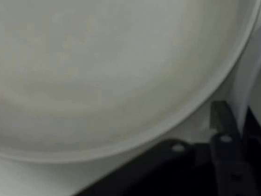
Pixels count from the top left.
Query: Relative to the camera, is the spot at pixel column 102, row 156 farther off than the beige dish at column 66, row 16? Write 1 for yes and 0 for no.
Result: 0
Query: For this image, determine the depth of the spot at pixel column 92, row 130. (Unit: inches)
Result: The depth of the spot at pixel column 92, row 130 is 8.3in.
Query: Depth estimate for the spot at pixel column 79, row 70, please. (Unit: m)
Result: In this image, the depth of the spot at pixel column 79, row 70 is roughly 0.224m.
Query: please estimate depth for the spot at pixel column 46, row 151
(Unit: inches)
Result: From the viewpoint of this photo, the spot at pixel column 46, row 151 is 7.8in away.
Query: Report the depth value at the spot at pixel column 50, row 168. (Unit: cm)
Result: In this image, the depth of the spot at pixel column 50, row 168 is roughly 24.8cm.
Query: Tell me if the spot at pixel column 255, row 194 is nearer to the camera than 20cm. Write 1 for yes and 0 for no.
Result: 1
